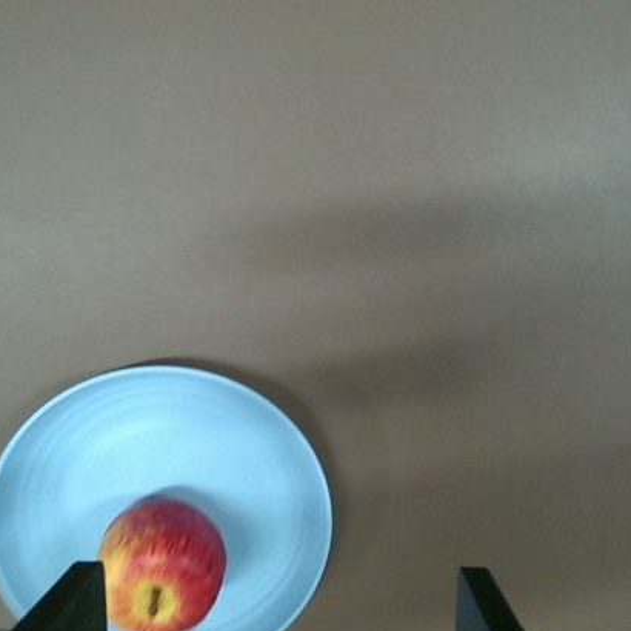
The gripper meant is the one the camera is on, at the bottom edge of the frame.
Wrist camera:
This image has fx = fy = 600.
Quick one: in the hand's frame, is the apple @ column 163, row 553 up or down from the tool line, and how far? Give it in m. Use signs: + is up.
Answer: -0.045
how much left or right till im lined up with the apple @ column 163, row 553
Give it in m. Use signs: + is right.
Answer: -0.073
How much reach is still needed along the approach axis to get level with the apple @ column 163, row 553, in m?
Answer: 0.147
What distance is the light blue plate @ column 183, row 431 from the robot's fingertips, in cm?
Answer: 20.8
